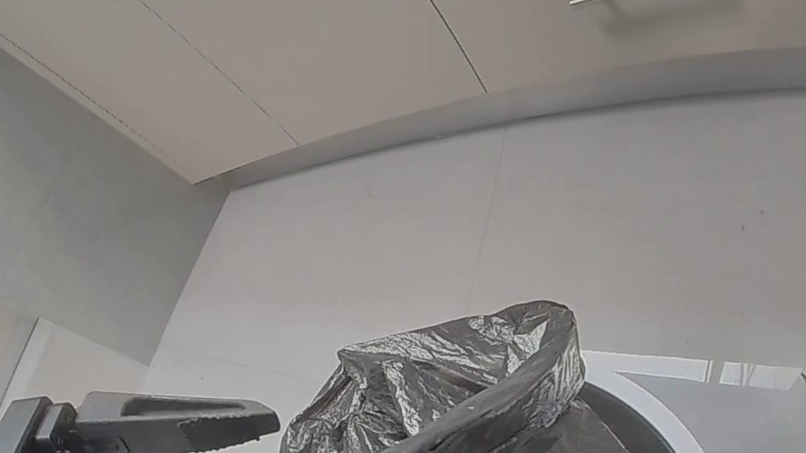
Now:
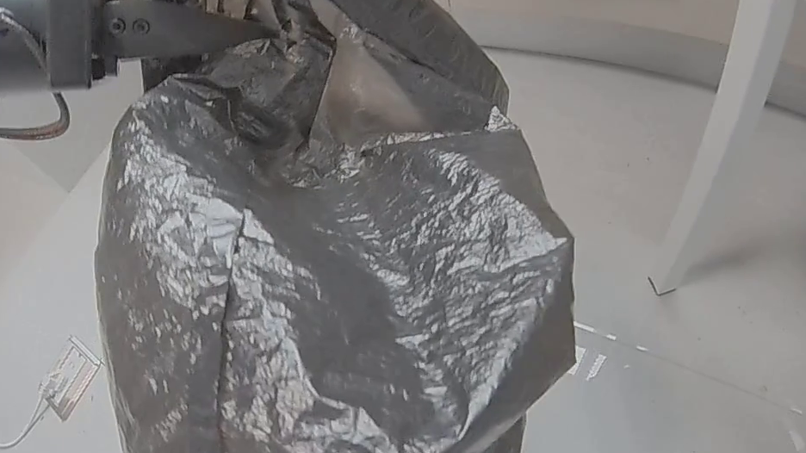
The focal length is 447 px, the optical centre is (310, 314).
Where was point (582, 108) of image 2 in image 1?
[668, 167]
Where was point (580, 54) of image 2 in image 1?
[643, 98]
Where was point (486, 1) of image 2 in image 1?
[525, 78]
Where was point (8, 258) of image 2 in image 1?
hidden
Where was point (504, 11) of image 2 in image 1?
[548, 82]
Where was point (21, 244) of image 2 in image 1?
hidden
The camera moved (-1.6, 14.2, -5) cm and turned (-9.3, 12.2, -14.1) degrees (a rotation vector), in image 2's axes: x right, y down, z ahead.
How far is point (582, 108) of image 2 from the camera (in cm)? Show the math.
In image 1: (668, 167)
Lens distortion: too large to triangulate
Depth ≈ 54.4 cm
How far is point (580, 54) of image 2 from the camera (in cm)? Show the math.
In image 1: (643, 98)
Lens distortion: too large to triangulate
Depth ≈ 57.5 cm
